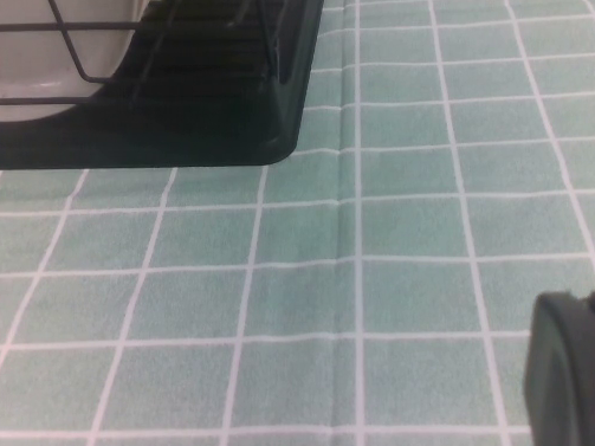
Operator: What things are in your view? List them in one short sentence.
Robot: I can see a green cloth with white grid lines, part of a black wire basket or rack with something pale in it, and a dark gripper part at the right edge.
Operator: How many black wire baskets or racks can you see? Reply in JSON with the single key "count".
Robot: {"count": 1}
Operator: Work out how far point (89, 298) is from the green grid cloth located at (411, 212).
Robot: 14.5 cm
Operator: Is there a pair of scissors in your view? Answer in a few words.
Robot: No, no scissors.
